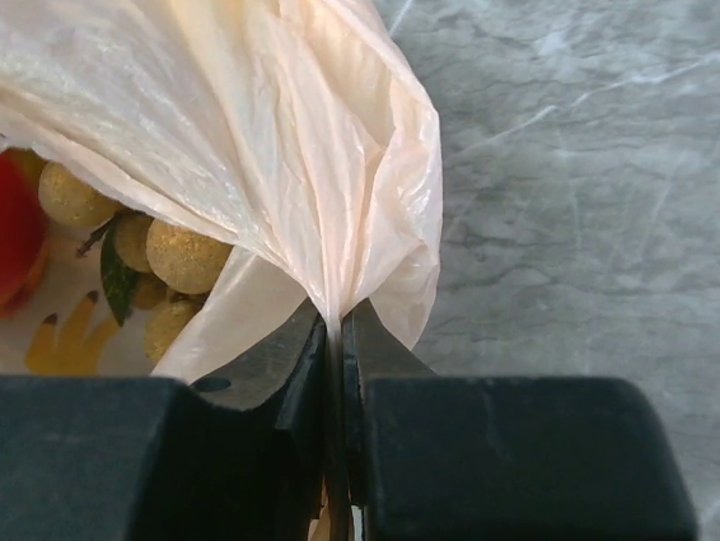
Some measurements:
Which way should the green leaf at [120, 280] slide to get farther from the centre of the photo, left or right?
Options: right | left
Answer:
left
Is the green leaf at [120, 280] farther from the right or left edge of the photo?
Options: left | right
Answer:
right
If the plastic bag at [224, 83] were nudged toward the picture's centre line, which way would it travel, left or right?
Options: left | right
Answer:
right
